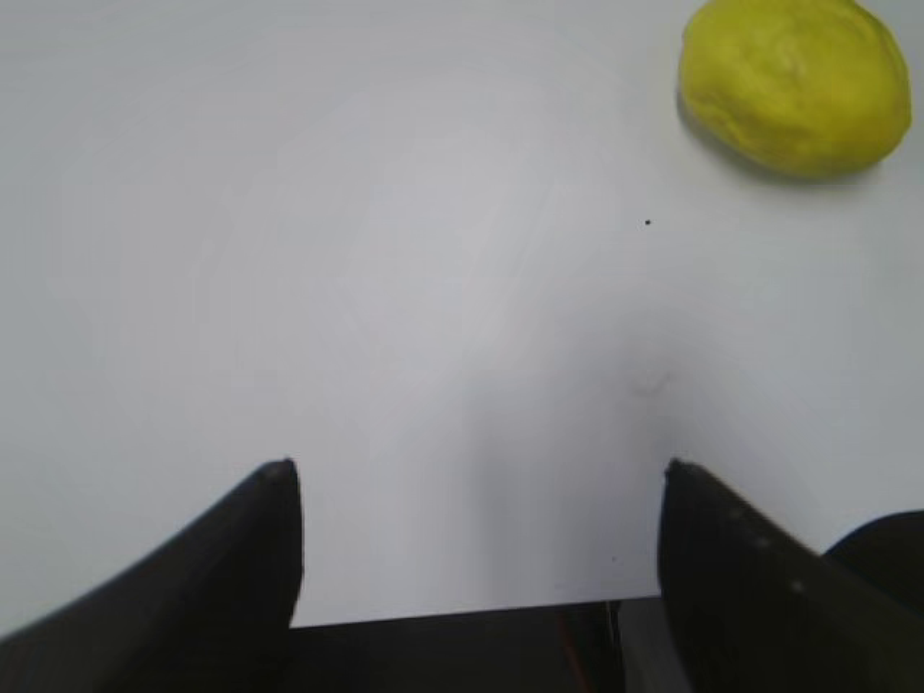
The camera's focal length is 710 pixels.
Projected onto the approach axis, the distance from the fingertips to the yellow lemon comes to 15.2 cm.
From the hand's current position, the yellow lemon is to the right.
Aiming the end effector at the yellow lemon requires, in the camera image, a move up.
